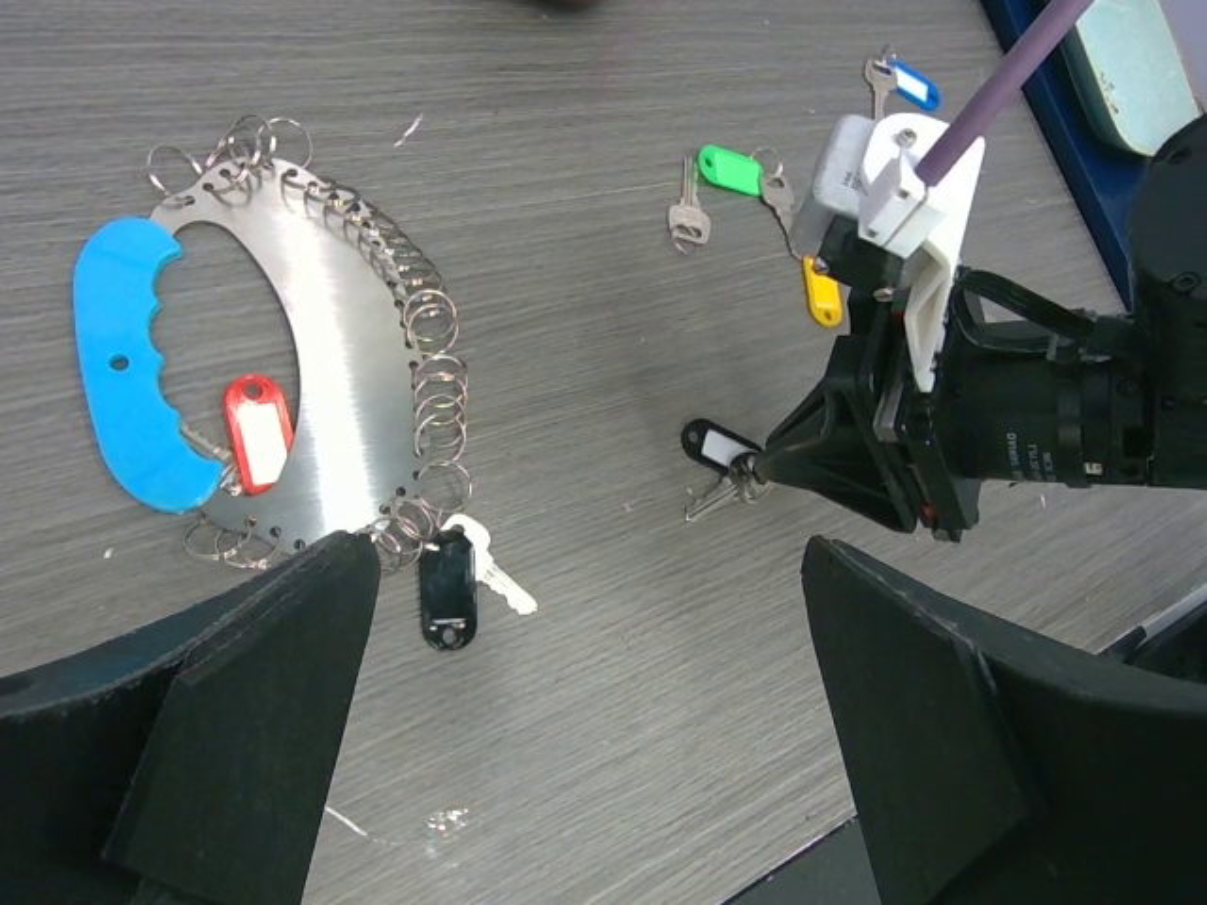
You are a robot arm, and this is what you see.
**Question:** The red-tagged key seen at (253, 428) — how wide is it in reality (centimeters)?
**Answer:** The red-tagged key seen at (253, 428): about 2.3 cm.

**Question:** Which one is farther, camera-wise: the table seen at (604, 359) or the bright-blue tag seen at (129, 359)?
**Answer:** The farther one is the table.

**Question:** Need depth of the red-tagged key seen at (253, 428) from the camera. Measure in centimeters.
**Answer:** Close to 28.0 cm.

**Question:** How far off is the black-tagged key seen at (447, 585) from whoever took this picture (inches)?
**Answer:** It's 11.7 in away.

